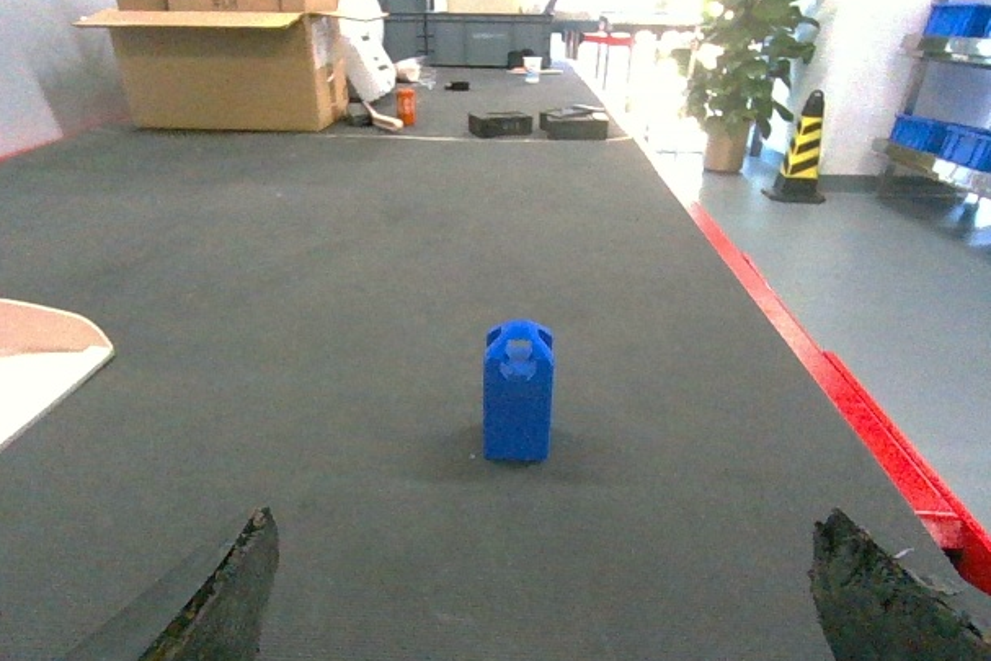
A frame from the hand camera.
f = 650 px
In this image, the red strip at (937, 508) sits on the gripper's right.
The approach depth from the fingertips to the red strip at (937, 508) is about 0.255 m.
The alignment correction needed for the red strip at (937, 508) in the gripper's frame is 0.289 m to the right and 0.217 m down.
